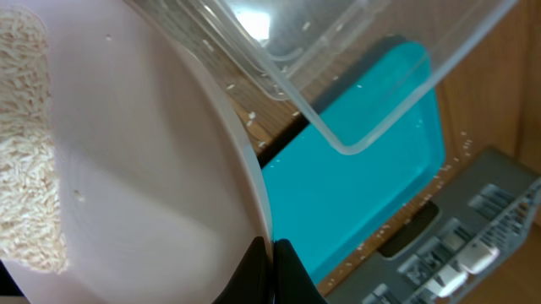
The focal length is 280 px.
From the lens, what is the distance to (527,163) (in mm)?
650

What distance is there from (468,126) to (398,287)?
1.078ft

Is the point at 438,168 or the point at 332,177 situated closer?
the point at 332,177

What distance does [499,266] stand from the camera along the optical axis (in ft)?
2.868

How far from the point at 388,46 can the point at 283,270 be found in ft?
0.922

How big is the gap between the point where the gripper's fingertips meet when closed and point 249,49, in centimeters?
16.3

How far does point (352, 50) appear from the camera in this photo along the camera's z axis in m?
0.262

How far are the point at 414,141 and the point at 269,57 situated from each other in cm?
28.8

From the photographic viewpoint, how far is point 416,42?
0.272 m

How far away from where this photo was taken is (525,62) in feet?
1.437

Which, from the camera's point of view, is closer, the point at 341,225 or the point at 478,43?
the point at 478,43

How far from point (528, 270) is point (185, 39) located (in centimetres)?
115.8

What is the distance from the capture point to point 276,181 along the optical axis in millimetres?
310

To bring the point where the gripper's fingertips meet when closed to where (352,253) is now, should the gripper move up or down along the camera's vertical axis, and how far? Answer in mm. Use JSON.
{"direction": "down", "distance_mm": 162}

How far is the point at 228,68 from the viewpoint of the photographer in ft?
0.706

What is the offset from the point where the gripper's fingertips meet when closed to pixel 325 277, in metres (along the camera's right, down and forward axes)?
(0.105, 0.208, 0.435)

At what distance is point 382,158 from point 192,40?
0.993 ft

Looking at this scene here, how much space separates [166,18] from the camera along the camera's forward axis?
0.177m

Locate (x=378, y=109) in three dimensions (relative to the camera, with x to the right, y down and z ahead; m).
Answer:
(0.127, -0.052, 0.324)

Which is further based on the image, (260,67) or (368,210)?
(368,210)

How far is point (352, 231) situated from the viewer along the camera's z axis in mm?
472

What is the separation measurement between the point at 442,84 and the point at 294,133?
0.232 meters

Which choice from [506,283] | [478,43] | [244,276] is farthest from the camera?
[506,283]

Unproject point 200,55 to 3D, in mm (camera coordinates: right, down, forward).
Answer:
(-51, -71, 200)

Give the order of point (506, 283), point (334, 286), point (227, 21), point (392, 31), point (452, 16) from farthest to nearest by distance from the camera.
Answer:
point (506, 283) > point (334, 286) > point (452, 16) > point (392, 31) > point (227, 21)

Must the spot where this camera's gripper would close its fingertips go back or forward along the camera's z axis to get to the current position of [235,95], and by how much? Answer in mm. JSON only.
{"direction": "forward", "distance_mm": 135}

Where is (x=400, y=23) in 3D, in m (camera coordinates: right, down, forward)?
(0.130, -0.130, 0.273)
